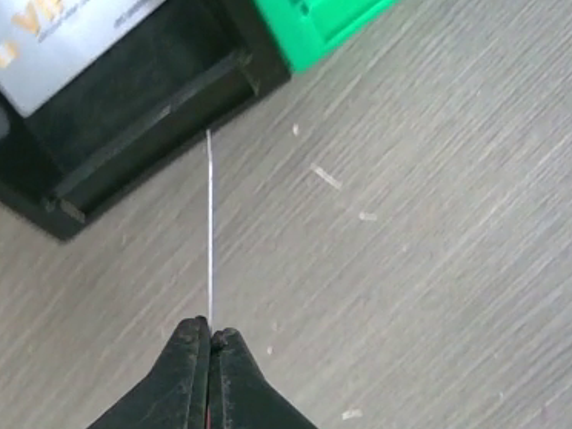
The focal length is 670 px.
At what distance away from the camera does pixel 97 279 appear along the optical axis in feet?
1.011

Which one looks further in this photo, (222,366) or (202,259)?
(202,259)

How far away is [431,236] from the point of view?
12.26 inches

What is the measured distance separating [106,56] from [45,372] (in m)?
0.153

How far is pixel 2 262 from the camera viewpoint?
12.04 inches

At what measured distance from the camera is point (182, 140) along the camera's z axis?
0.270 metres

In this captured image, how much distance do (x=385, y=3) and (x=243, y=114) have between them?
0.076 m

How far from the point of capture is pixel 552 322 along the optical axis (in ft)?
1.039

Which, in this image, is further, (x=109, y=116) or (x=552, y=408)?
(x=552, y=408)

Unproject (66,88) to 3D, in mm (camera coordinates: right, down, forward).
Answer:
(-99, -57, 297)

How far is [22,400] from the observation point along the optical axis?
31.2 centimetres

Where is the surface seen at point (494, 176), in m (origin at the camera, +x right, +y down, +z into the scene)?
(0.092, -0.017, 0.310)

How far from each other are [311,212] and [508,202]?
0.290ft

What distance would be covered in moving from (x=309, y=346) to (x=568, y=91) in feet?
0.529

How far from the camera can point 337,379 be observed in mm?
316

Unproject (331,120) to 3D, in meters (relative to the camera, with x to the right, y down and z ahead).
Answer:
(0.019, -0.042, 0.305)

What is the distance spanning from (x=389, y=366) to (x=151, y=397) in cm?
23.4

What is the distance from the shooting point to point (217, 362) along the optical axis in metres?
0.116

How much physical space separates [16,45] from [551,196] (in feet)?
0.815

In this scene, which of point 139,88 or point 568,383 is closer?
point 139,88

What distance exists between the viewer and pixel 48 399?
31.3 cm

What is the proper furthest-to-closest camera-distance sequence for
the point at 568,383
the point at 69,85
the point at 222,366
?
the point at 568,383, the point at 69,85, the point at 222,366

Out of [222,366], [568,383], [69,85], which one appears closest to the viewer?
[222,366]
